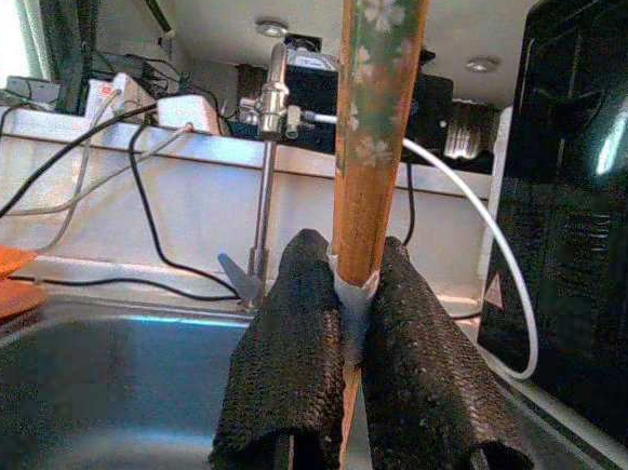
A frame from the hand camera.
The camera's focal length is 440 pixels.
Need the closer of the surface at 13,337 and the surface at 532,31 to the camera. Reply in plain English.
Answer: The surface at 13,337.
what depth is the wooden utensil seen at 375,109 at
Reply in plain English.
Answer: Approximately 5.8 centimeters.
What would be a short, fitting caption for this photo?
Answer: Gripper at work over a kitchen sink
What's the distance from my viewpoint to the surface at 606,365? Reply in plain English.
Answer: Its depth is about 35.6 centimeters.
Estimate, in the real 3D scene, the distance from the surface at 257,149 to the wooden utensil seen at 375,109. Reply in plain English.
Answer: The distance is about 55.6 centimeters.
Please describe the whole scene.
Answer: Two dark, textured gripper fingers hold a wooden stick with a green floral pattern above a metal sink. Behind it are a metal tap, a white hose, and a pale ledge with cables and white boxes. A glossy black appliance or panel stands on the right, and something orange is at the left edge.
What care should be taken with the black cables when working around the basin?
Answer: Keep them dry and avoid snagging them
